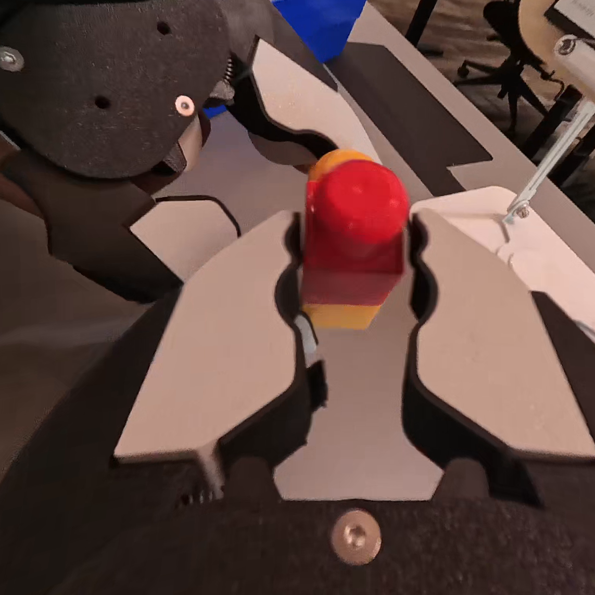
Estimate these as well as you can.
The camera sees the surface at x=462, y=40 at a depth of 267.7 cm.
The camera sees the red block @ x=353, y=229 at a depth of 11.0 cm.
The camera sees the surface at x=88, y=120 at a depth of 11.8 cm.
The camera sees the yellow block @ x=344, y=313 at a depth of 15.6 cm.
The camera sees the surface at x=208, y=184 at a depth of 32.2 cm.
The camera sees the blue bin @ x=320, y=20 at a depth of 38.8 cm.
